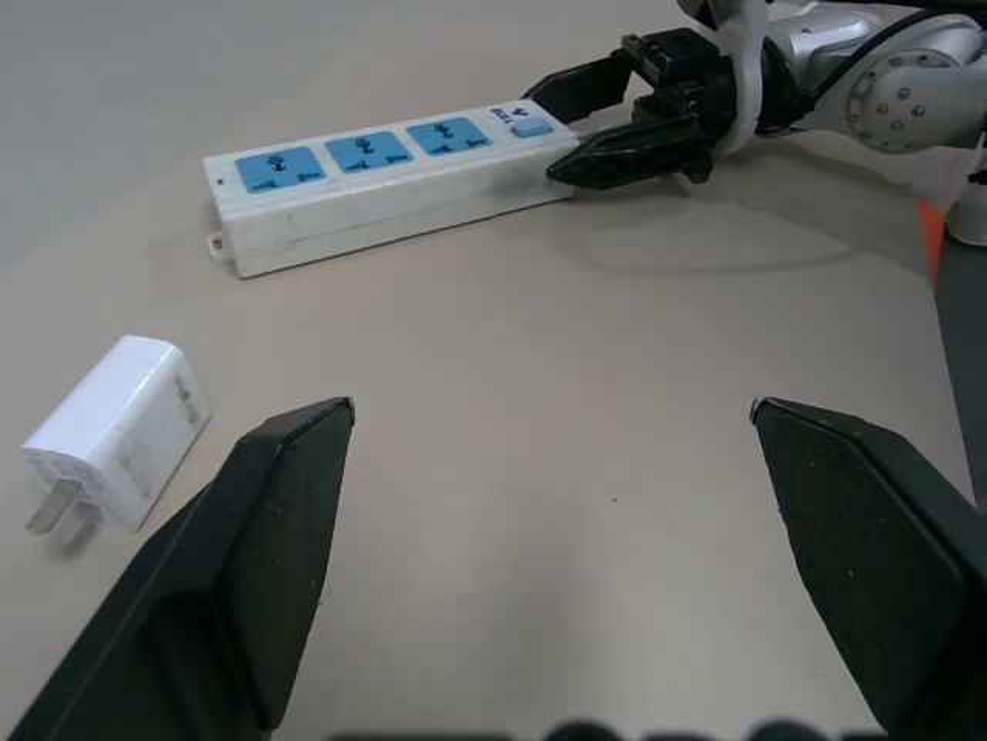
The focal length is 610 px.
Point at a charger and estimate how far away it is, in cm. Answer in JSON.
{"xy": [114, 433], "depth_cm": 16.3}
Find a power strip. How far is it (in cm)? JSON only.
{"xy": [386, 172], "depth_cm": 27.0}
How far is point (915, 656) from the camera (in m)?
0.064
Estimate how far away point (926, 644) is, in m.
0.063
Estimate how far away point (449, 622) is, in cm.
16.7
